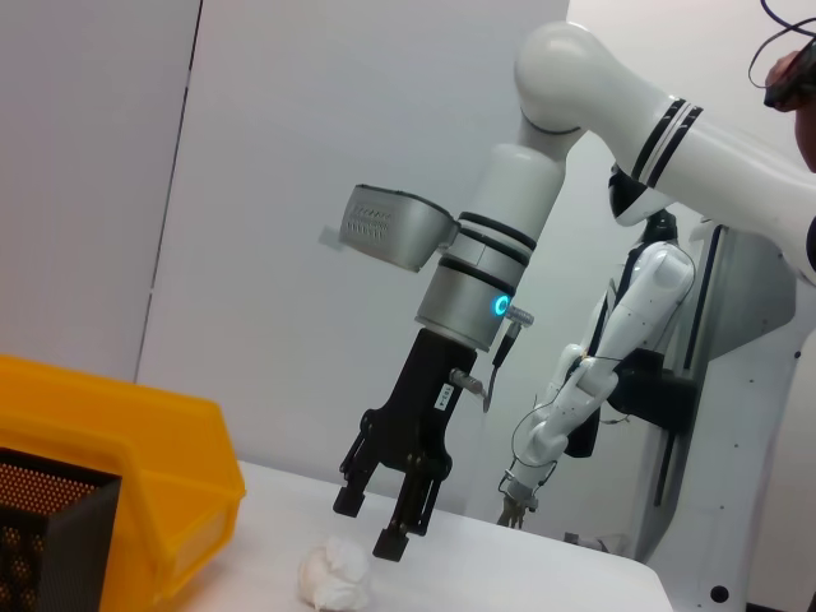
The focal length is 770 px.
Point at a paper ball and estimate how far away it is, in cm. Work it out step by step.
Pixel: (333, 574)
Edges: (300, 573), (367, 573)
Span in the image = 367 - 300 = 67 px
Real span ≈ 4.7 cm
Depth = focal length · real span / span in the image = 770 · 4.7 / 67 = 54.0 cm
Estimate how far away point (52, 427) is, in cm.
43.9
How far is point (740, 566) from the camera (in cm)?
182.4
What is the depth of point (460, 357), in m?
0.569
